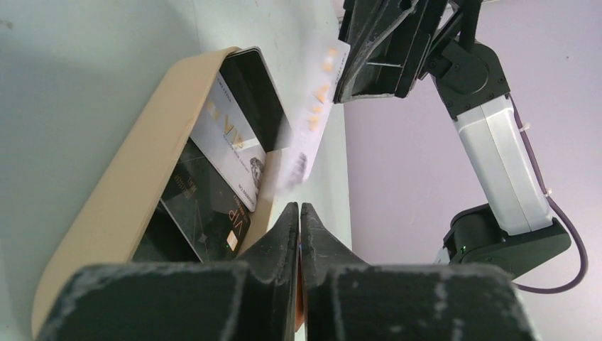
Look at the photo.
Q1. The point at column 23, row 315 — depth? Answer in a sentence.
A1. Relative to the camera, the point at column 23, row 315 sits at a depth of 11.0cm.

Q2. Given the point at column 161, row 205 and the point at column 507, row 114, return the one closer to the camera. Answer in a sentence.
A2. Of the point at column 161, row 205 and the point at column 507, row 114, the lower depth value goes to the point at column 161, row 205.

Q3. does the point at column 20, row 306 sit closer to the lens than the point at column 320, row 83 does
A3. Yes.

